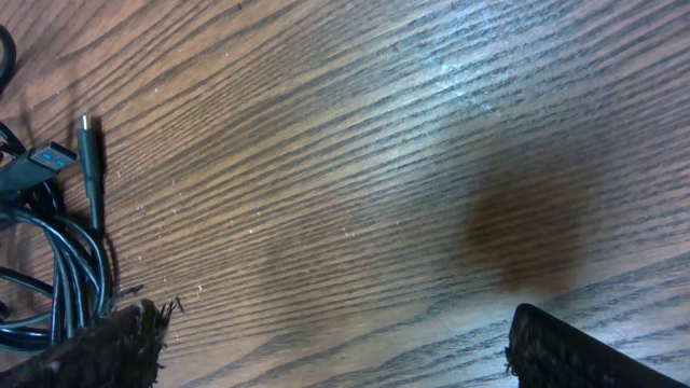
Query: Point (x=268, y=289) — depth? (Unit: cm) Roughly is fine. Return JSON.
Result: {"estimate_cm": 15}
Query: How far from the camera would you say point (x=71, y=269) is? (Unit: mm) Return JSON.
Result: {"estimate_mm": 179}
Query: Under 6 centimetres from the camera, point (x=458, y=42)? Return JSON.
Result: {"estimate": false}
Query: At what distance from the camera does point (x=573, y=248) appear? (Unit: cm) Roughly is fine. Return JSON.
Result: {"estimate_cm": 11}
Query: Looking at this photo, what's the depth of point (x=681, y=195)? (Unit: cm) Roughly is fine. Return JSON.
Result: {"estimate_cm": 10}
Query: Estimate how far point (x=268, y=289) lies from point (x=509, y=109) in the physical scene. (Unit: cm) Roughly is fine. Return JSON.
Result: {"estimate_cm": 11}
